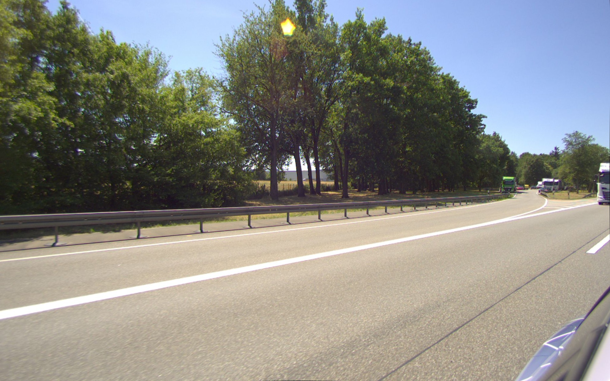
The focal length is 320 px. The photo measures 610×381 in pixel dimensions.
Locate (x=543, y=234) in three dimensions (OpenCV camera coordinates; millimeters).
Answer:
(7567, 1428, 9840)

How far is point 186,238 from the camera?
29.5 feet

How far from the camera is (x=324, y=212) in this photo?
1815 centimetres

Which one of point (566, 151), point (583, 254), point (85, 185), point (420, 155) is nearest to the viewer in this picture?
point (583, 254)

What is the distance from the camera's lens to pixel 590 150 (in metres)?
73.5

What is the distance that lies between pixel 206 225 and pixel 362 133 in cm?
2356

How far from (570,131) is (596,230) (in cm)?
8618

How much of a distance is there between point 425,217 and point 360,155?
20.9 metres

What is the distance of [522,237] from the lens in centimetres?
937

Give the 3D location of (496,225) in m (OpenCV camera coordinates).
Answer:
(7.55, 1.43, 12.16)

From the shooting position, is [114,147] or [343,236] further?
[114,147]

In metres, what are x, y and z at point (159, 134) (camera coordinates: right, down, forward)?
(-8.97, -3.18, 20.00)

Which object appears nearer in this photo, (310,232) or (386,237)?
(386,237)

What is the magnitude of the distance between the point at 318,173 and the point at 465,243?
37.9 meters

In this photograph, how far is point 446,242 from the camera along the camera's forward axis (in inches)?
336

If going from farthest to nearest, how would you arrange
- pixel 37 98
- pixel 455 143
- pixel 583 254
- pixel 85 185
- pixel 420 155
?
pixel 455 143 > pixel 420 155 > pixel 85 185 > pixel 37 98 > pixel 583 254

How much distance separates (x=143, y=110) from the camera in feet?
56.9

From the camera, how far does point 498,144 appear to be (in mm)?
73152

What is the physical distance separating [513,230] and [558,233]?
119cm

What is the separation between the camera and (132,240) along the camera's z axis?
28.7 ft

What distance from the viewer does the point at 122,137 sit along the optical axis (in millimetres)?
13480

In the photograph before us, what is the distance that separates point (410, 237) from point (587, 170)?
90.5 m

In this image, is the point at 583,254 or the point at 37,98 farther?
the point at 37,98
